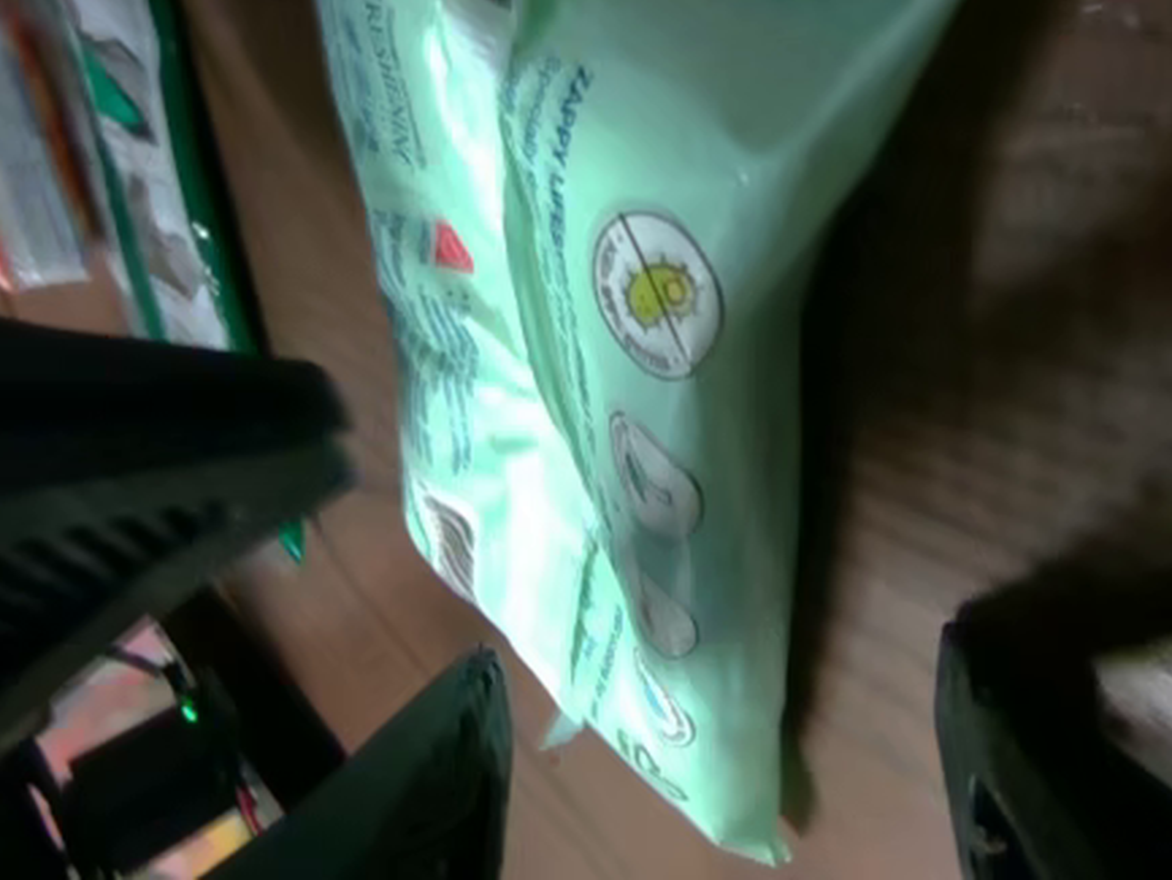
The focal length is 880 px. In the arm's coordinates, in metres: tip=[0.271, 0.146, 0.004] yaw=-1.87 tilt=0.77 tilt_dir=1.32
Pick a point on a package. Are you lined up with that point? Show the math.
Package: at (623, 69)
Spot straight below the gripper: (721, 696)
Gap right in the picture ≈ -0.004 m
Gap up in the picture ≈ 0.066 m
Picture right, in the arm's axes = (cos(yaw), sin(yaw)) = (cos(-1.87), sin(-1.87)) = (-0.295, -0.956)
Picture up, in the arm's axes = (-sin(yaw), cos(yaw)) = (0.956, -0.295)
Move = gap right × picture right + gap up × picture up = -0.004 × (-0.295, -0.956) + 0.066 × (0.956, -0.295) = (0.064, -0.016) m
Goal = tip + move = (0.271, 0.146) + (0.064, -0.016) = (0.335, 0.130) m
Distance to move = √(0.064² + (-0.016)²) = 0.066 m
Lined up (within 0.02 m)? 0.066 ≥ 0.02, so no
